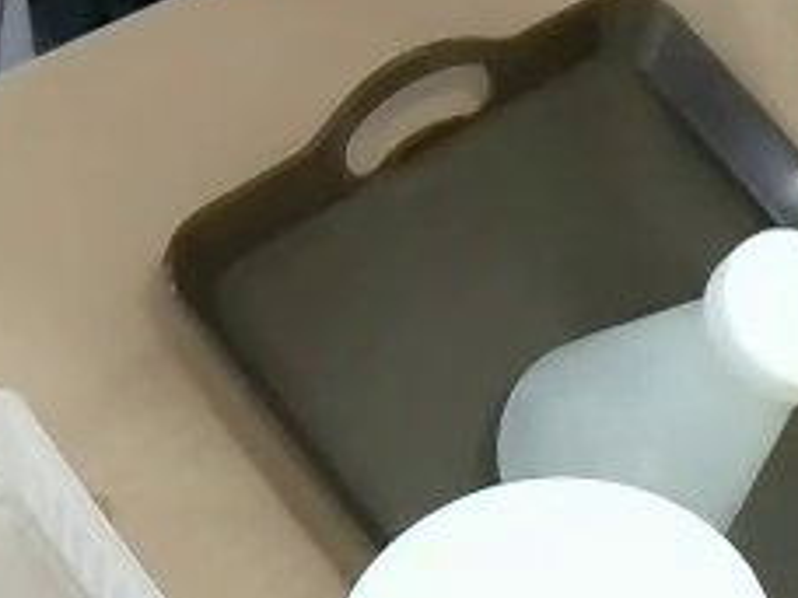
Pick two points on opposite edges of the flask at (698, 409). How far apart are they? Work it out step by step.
Real size ≈ 7.3 cm
Opposite edges: (645, 317), (748, 495)
Size in the image = √((748 - 645)² + (495 - 317)²) = 206 px
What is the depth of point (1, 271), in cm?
48.8
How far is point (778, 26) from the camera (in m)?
0.65
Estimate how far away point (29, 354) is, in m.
0.48
